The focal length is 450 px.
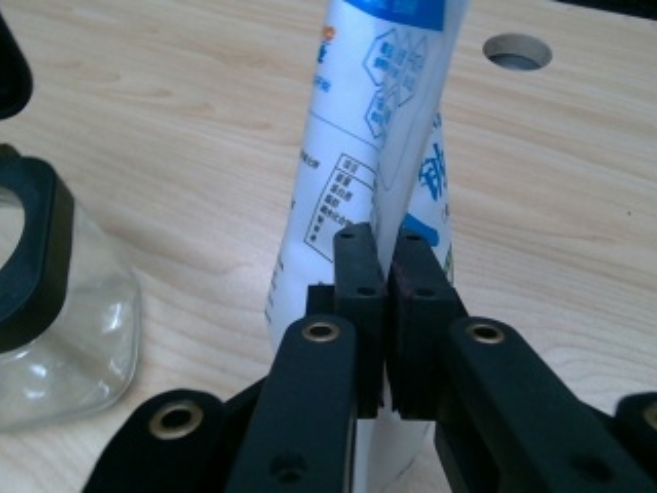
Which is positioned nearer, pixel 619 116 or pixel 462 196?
pixel 462 196

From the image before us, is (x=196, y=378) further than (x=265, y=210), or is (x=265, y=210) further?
(x=265, y=210)

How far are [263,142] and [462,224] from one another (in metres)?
0.134

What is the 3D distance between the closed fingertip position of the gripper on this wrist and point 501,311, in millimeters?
120

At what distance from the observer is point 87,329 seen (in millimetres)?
215

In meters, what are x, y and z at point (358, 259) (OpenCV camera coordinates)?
(0.006, 0.003, 0.093)

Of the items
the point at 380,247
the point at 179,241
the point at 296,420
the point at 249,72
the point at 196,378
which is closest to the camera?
the point at 296,420

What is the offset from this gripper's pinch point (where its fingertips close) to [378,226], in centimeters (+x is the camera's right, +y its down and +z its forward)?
(0.0, -1.1, -0.5)

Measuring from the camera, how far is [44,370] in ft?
0.668

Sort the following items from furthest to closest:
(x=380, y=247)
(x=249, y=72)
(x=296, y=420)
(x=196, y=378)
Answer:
(x=249, y=72), (x=196, y=378), (x=380, y=247), (x=296, y=420)

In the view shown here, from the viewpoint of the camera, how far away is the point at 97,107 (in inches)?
12.46

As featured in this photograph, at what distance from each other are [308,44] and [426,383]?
0.324m

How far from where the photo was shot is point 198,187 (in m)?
0.265

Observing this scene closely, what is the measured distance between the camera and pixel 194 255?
0.236m

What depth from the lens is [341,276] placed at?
0.282 ft

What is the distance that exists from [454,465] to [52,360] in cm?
20.0

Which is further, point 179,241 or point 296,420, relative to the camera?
point 179,241

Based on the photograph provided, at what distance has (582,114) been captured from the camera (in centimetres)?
28.2

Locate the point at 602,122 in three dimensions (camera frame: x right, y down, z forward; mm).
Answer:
(174, -79, 276)

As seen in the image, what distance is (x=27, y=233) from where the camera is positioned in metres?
0.145

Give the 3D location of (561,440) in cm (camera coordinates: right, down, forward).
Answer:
(2.7, 2.2, 5.0)

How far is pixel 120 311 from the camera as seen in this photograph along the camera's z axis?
0.220 meters

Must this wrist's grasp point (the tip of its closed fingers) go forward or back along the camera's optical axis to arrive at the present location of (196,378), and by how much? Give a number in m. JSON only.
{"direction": "forward", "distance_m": 0.086}

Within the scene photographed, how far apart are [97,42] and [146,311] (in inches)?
10.51

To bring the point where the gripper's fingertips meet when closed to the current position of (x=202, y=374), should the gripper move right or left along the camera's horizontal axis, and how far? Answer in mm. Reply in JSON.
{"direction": "left", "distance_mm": 67}

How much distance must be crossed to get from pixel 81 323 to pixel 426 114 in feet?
0.652

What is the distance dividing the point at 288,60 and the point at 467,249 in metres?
0.205
